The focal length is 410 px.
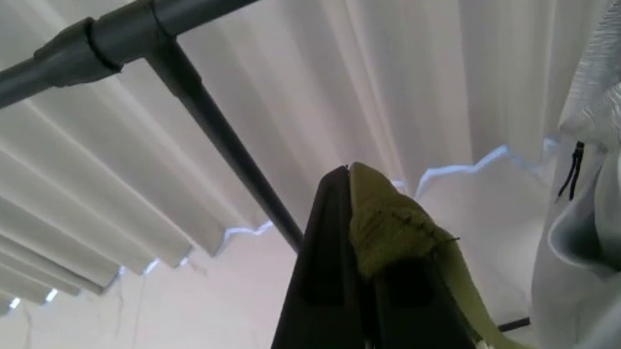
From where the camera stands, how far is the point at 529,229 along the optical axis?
1215mm

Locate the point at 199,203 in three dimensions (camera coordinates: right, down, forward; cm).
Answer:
(-39.3, 10.4, 143.7)

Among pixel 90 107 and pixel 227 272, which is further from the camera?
pixel 227 272

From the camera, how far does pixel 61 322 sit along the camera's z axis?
162.5cm

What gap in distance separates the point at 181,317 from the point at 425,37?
122.6 centimetres

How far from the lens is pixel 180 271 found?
1.581m

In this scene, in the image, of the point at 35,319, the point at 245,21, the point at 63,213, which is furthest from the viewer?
the point at 35,319

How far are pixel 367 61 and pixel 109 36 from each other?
2.820ft

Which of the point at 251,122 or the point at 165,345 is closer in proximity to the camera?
the point at 251,122

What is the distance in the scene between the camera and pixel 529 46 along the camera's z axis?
1064mm

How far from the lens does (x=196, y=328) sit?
140.1 centimetres

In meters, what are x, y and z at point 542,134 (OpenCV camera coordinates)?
(0.736, -0.126, 1.270)

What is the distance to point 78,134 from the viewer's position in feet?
3.546

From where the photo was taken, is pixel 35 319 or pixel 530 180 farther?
pixel 35 319

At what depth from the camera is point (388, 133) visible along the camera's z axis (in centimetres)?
122.9

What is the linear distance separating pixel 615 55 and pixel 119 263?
1633mm

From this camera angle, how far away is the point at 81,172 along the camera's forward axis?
1.194 metres

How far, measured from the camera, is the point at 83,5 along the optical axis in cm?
85.8

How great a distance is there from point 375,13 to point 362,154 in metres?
0.486

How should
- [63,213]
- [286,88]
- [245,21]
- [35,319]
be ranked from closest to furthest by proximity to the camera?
[245,21], [286,88], [63,213], [35,319]

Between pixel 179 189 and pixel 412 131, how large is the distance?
78.5 centimetres

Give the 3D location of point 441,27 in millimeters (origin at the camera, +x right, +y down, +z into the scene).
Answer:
(326, -363, 1010)

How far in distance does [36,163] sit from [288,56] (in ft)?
2.494
